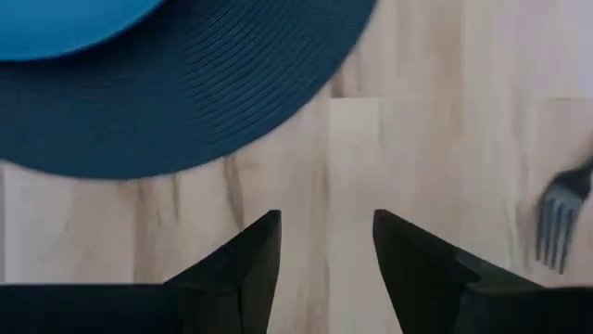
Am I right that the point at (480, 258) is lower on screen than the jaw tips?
yes
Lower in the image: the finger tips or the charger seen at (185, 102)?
the finger tips
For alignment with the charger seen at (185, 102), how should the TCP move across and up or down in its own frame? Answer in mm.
left by 85 millimetres, then up by 27 millimetres
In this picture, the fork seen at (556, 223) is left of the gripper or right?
right
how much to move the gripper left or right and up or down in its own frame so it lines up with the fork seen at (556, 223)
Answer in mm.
right by 164 millimetres, then down by 48 millimetres
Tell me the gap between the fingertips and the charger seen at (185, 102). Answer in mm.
139 millimetres
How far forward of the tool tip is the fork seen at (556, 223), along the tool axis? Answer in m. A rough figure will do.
0.08 metres
